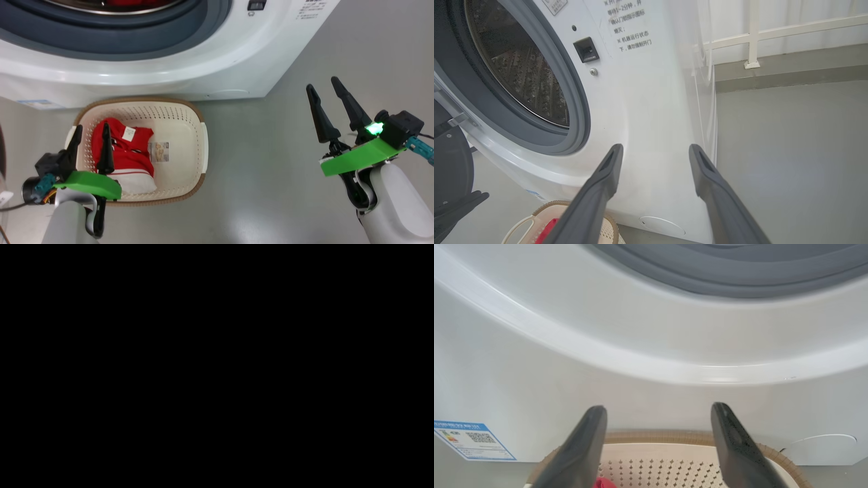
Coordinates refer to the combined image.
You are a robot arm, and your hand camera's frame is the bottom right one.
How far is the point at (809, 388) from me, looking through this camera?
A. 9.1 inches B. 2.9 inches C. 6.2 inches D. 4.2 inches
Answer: A
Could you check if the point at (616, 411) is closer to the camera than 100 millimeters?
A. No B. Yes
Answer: A
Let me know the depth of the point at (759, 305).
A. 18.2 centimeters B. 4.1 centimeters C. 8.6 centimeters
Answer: A
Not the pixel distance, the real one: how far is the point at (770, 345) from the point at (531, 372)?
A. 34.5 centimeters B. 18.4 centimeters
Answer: B
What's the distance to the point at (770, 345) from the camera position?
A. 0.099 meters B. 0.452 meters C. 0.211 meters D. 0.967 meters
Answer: C
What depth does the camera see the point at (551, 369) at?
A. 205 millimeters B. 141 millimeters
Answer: A
